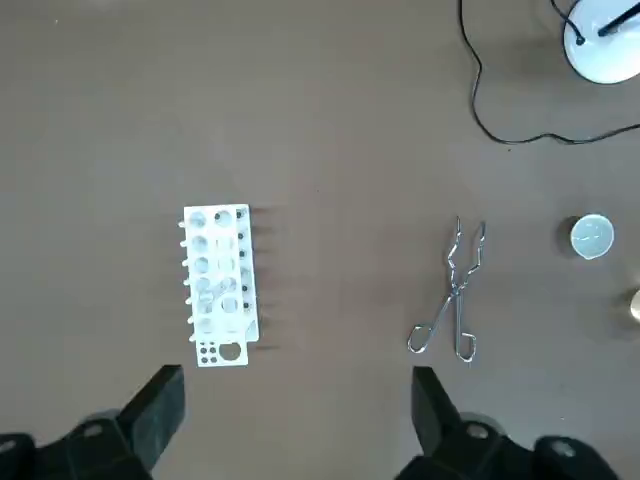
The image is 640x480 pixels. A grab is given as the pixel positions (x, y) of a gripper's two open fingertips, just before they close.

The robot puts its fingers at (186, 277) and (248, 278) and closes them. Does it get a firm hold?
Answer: Yes

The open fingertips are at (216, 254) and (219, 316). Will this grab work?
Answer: No

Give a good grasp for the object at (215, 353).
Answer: [[187, 287], [249, 279]]

